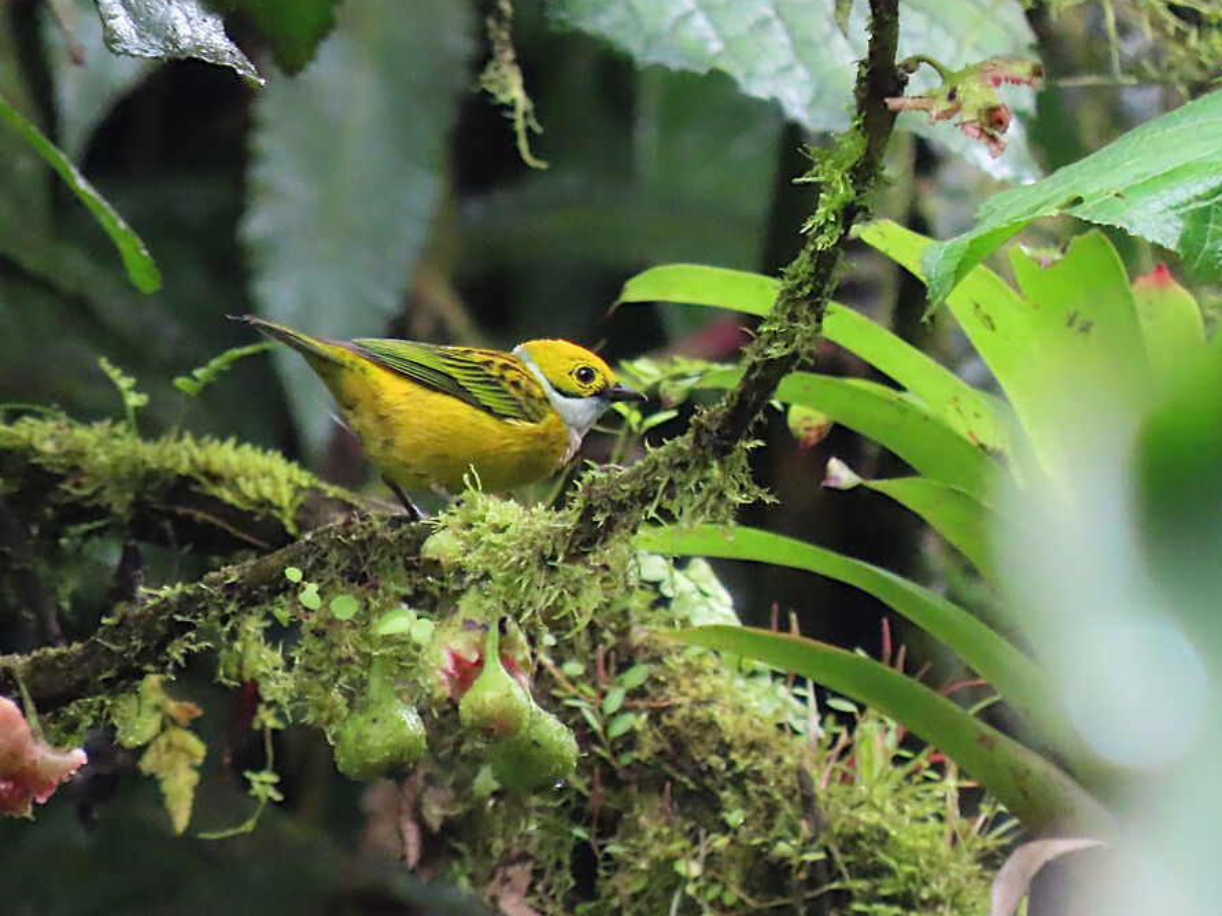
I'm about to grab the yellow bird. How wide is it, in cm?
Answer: approx. 4.8 centimeters
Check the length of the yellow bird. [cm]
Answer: approx. 14.0 centimeters
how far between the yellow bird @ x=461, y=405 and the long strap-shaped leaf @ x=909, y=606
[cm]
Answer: approx. 17.2 centimeters
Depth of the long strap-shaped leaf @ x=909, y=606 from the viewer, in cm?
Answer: approx. 56.5 centimeters
